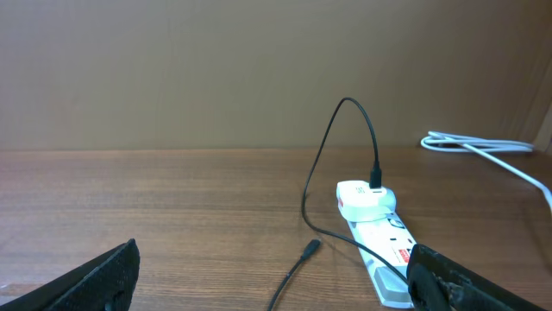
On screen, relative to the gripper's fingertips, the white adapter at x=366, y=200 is higher.
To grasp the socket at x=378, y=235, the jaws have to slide right.
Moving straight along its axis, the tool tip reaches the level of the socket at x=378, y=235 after 0.19 metres.
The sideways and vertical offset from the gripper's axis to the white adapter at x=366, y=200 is 0.11 metres to the right and 0.12 metres down.
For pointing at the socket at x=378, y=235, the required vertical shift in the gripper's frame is down.
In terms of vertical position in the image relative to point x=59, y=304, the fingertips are further up.
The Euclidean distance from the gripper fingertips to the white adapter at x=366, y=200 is 0.27 metres.
